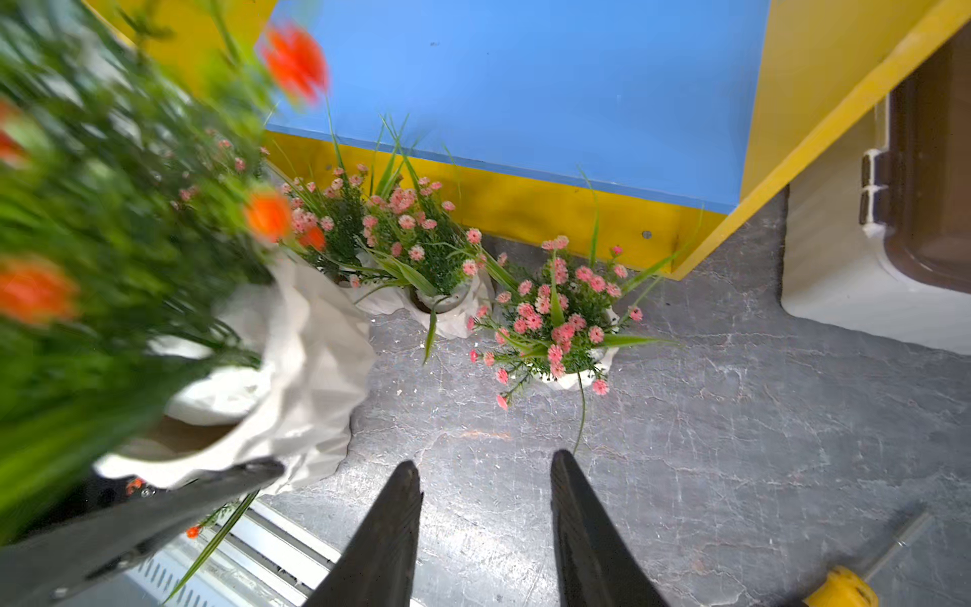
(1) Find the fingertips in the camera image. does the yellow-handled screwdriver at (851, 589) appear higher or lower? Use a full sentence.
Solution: In the camera image, the yellow-handled screwdriver at (851, 589) appears lower than the fingertips.
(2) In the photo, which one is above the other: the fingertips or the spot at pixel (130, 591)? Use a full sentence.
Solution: In the photo, the fingertips are above the spot at pixel (130, 591).
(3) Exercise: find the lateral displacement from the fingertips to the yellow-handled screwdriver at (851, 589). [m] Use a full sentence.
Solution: I need to move sideways to line up with the yellow-handled screwdriver at (851, 589), and the move is 0.280 m to the right.
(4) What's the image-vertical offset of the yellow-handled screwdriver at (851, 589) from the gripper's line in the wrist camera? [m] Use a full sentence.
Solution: The TCP, moving up or down in the tool frame to center on the yellow-handled screwdriver at (851, 589), needs to go 0.212 m down.
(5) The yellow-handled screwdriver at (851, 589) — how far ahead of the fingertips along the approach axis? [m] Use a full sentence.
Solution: The yellow-handled screwdriver at (851, 589) lies ahead of the gripper tips, along the gripper axis, by 0.076 m.
